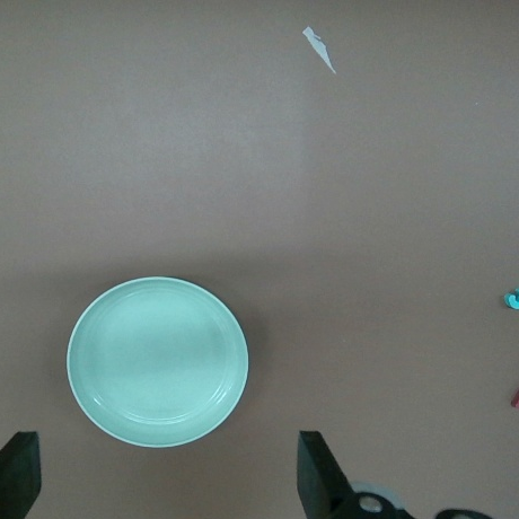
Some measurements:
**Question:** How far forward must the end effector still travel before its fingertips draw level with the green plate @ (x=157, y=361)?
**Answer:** Approximately 32.8 centimetres

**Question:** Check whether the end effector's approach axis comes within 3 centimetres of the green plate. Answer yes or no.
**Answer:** No

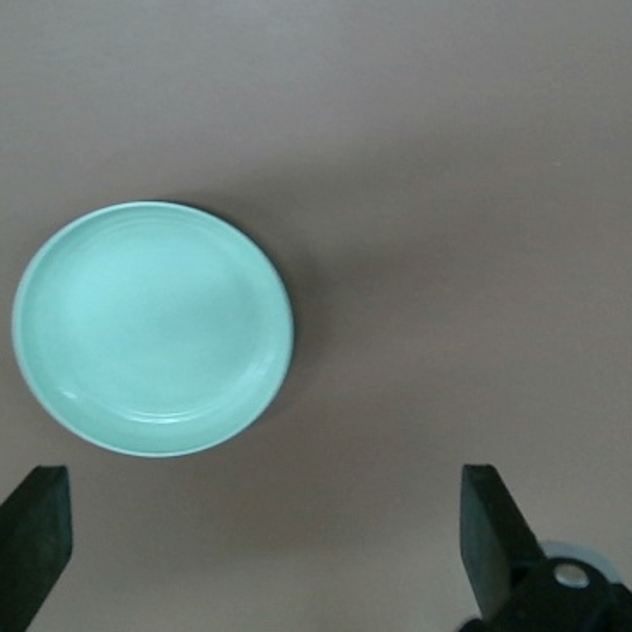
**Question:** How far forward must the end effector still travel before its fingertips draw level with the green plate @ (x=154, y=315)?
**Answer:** Approximately 32.8 centimetres

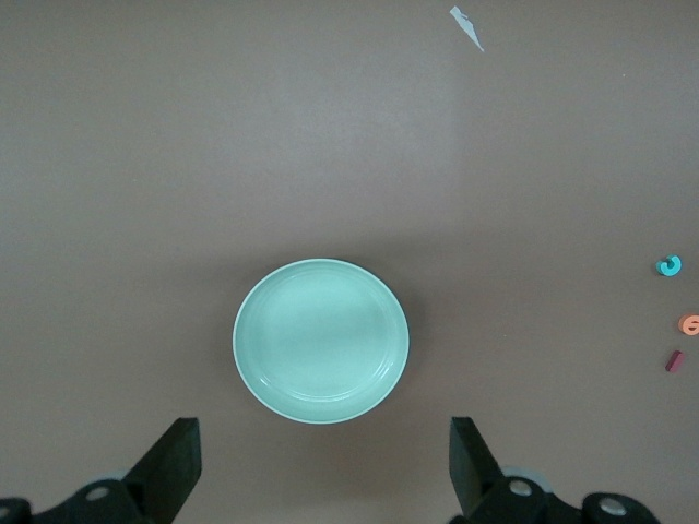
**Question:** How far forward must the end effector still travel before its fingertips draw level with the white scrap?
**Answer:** Approximately 30.3 centimetres

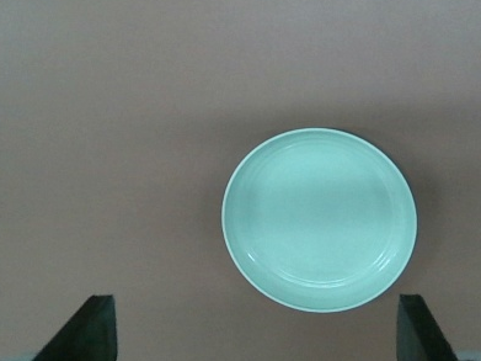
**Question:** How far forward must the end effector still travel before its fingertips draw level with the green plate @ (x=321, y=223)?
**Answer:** Approximately 33.3 centimetres

